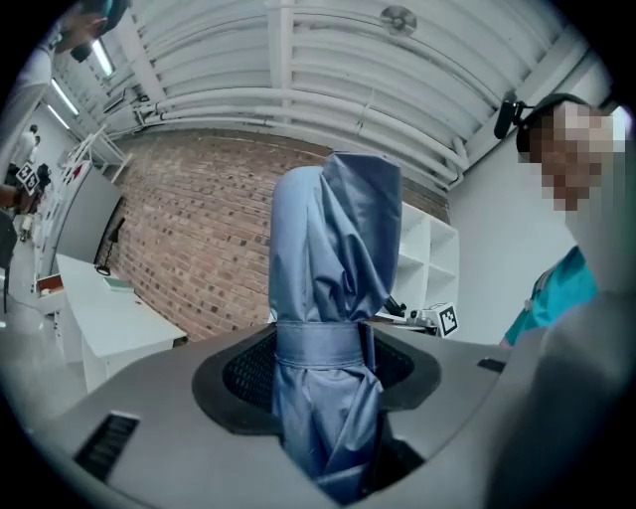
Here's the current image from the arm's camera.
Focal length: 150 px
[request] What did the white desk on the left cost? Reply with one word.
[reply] Unknown
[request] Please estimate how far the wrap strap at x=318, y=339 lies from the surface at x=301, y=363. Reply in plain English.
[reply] approx 20 mm
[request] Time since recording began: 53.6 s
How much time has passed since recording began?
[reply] 53.6 seconds
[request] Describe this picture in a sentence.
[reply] A fisheye view of a room with a brick wall and a white beamed ceiling, with a bundle of blue fabric in the middle, white furniture, and a person with a blurred face on the right.
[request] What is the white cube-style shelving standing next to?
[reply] It is next to the brick wall, by the white wall on the right.
